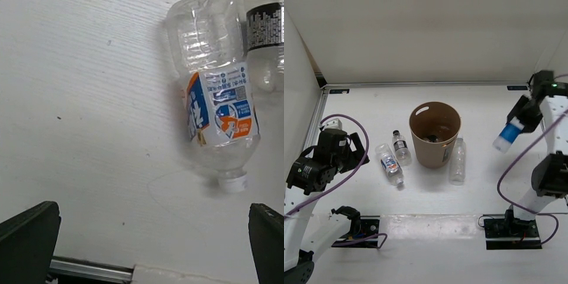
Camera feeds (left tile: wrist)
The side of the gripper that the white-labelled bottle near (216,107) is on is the right.
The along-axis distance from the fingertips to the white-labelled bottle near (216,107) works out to 7 inches.
